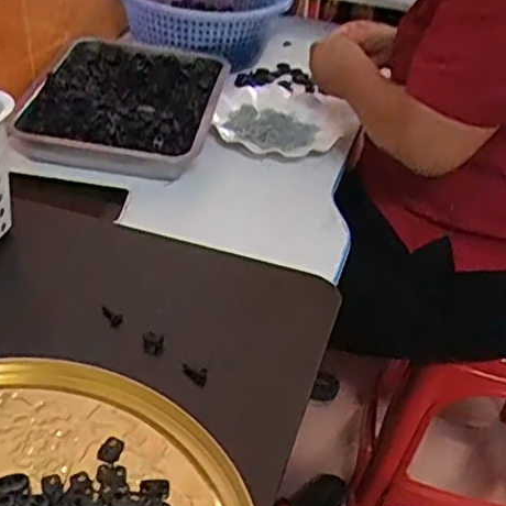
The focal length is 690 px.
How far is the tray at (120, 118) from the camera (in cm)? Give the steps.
Endpoints: (23, 103), (208, 132)
Actual size ≈ 25.7 cm
Size in the image = √((208 - 23)² + (132 - 103)²) = 187 px
Distance = focal length · actual size / size in the image = 690 · 25.7 / 187 = 94.8 cm
